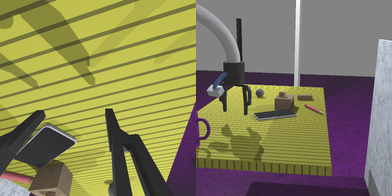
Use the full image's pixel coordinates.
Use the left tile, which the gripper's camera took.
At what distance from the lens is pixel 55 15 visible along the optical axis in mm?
90

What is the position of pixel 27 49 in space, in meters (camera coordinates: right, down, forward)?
(-0.088, -0.061, 0.104)

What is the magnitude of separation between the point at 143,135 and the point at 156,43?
17.8 cm

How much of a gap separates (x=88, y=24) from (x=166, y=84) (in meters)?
0.141

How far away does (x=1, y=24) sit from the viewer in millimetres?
93

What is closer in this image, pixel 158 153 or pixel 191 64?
pixel 191 64

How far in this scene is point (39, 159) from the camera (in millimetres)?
210

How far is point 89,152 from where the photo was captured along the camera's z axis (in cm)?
21.7

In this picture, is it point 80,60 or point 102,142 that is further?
point 102,142

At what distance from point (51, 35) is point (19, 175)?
39.6 cm

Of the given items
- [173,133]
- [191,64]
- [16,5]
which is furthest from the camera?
[173,133]

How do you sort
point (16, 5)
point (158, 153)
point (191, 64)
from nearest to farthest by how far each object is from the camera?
1. point (16, 5)
2. point (191, 64)
3. point (158, 153)

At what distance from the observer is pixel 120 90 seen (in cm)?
13.5

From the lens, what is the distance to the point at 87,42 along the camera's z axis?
0.338ft

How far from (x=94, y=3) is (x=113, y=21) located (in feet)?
0.082

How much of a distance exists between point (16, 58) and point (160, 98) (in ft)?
0.735

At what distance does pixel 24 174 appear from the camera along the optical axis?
0.871 ft

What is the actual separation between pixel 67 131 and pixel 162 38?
0.218 meters

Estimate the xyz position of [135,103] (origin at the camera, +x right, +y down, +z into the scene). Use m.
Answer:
(0.066, 0.010, 0.148)

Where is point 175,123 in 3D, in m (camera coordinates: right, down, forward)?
(0.162, 0.053, 0.175)

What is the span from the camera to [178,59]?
11.5cm

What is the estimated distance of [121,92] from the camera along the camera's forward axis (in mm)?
137
